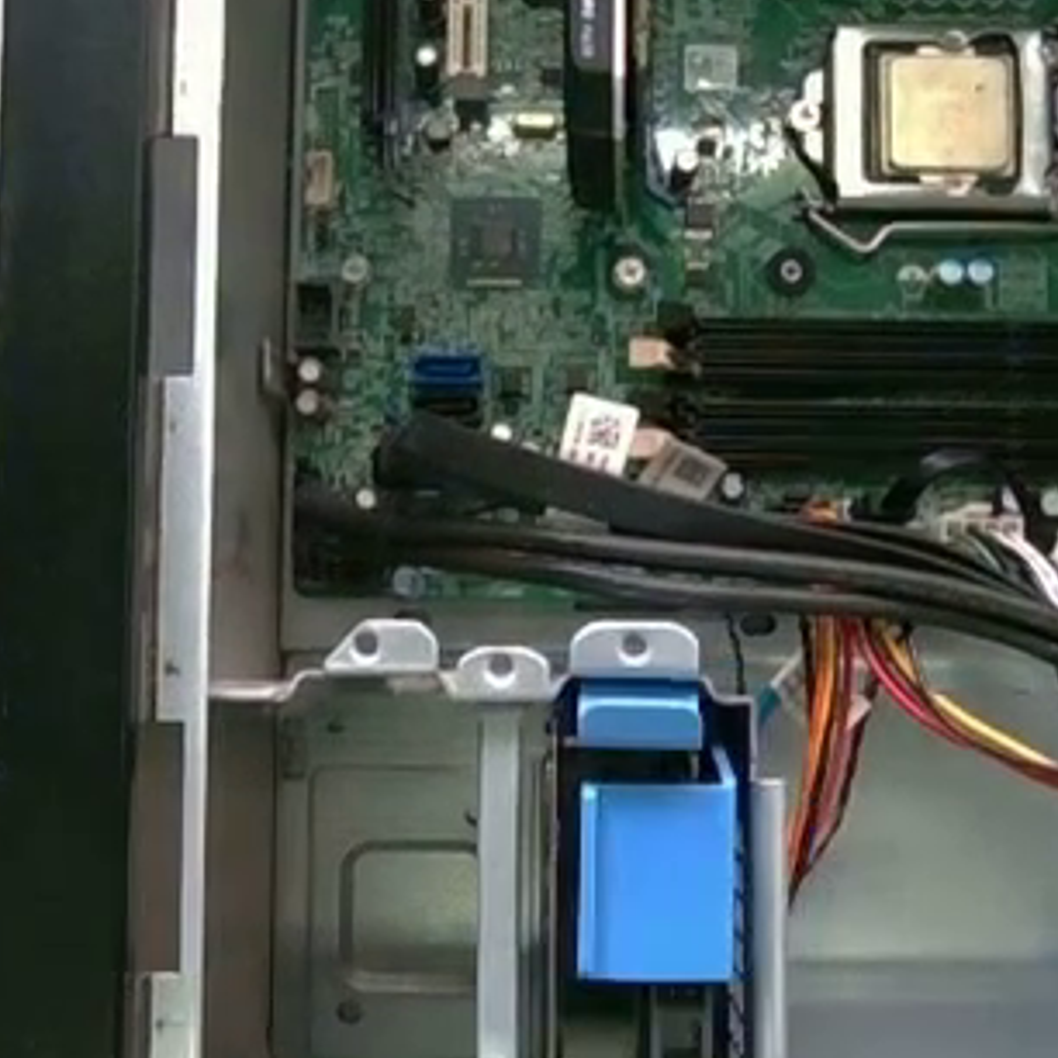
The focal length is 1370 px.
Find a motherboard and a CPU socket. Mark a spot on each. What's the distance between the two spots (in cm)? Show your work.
Motherboard: pixel (800, 126), depth: about 32.9 cm
CPU socket: pixel (928, 126), depth: about 32.6 cm
Offset in the image plane: about 3.0 cm
Depth offset = 32.9 - 32.6 = 0.3 cm
Distance = sqrt(offset in the image plane^2 + depth offset^2) = sqrt(3.0^2 + 0.3^2) = 3.0 cm
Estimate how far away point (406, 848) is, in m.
0.33
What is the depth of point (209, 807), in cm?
17.6
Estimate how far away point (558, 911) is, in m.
0.19
